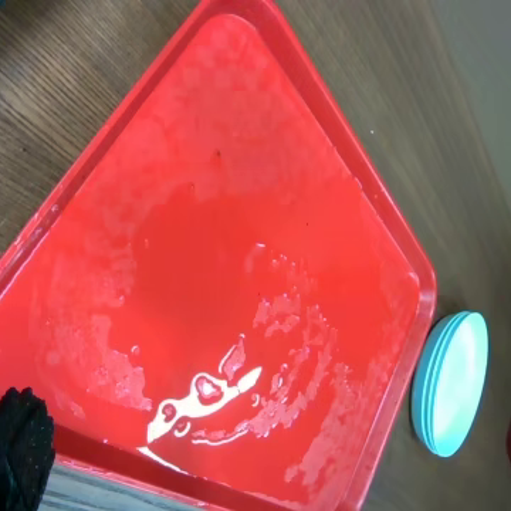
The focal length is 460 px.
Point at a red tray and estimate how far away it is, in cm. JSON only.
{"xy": [203, 300], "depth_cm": 30.3}
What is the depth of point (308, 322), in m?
0.384
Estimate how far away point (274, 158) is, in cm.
33.6
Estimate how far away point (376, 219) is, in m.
0.443
